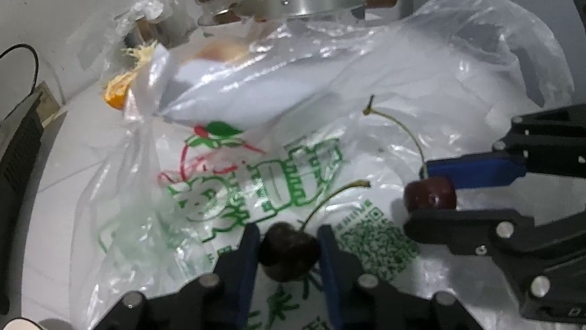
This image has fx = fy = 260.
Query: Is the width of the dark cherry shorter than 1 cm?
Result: No
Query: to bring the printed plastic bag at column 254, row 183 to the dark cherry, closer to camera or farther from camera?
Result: Closer
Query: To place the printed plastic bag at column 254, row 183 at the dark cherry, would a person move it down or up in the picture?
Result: Down
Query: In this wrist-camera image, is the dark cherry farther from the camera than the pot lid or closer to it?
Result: Closer
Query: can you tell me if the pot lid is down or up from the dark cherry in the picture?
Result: Up
